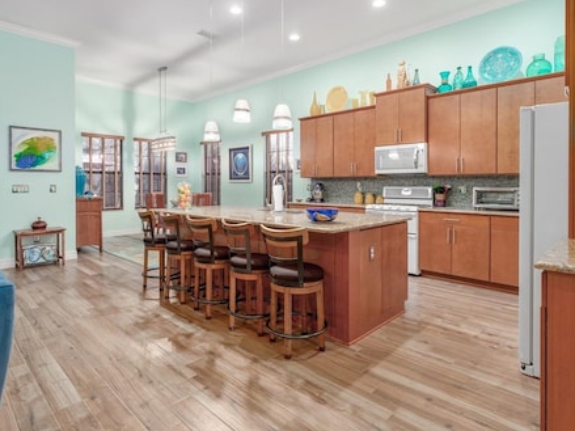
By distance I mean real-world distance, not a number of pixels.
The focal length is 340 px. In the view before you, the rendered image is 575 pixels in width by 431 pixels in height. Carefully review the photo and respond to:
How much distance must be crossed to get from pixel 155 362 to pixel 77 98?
7026 mm

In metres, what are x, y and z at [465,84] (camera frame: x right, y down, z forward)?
(2.26, -1.67, 4.35)

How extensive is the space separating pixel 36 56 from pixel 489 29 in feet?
21.2

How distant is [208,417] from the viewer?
1.89 meters

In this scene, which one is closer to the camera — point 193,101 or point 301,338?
point 301,338

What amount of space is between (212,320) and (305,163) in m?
3.70

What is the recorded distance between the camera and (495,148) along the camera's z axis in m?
4.09

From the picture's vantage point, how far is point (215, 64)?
6.53 meters

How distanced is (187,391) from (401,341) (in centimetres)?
165

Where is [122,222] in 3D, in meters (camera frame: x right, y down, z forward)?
(-3.97, 0.15, 8.28)

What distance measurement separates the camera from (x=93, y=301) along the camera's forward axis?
3717mm

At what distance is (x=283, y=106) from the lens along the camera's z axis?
3.73 metres

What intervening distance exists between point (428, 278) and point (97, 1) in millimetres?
5534

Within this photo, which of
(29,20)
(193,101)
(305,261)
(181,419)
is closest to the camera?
(181,419)

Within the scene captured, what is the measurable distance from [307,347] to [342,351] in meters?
0.27

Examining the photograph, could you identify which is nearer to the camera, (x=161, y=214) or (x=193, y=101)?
(x=161, y=214)

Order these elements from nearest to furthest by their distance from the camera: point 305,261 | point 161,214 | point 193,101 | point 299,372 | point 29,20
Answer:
point 299,372 → point 305,261 → point 161,214 → point 29,20 → point 193,101

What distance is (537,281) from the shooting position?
2266 millimetres

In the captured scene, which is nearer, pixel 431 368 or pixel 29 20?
pixel 431 368

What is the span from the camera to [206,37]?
5.32 m

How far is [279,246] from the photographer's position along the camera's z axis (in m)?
2.61

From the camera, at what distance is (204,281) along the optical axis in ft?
12.5

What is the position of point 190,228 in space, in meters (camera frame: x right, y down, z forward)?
(-0.94, 0.12, 3.35)
